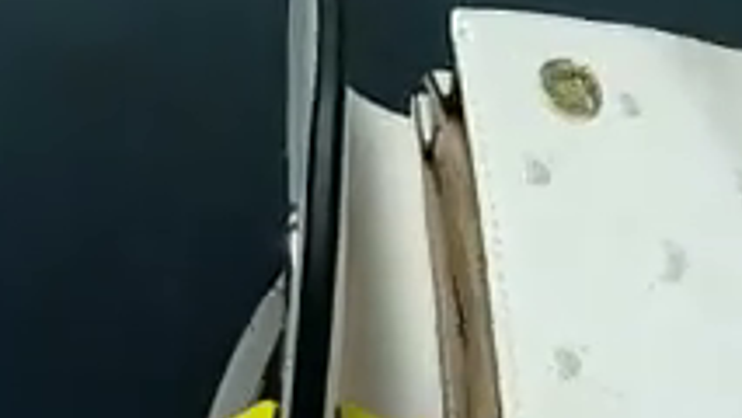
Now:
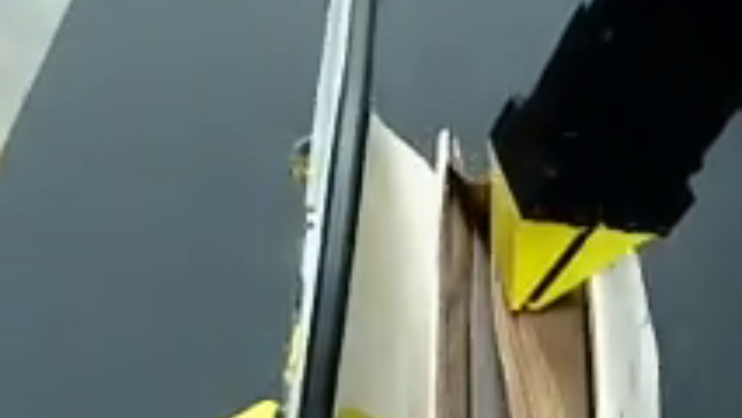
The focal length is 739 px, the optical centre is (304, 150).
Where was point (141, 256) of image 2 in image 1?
[11, 178]
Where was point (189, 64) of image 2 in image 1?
out of view
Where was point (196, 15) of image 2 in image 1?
out of view
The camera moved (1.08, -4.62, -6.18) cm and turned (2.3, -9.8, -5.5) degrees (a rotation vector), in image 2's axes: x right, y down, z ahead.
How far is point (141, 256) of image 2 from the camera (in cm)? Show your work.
Same point in image 1: (11, 178)
Lens distortion: too large to triangulate
Depth by eye ≈ 43.6 cm
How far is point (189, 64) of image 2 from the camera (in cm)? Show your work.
Same point in image 1: out of view, so can't triangulate
Depth by eye ≈ 55.4 cm
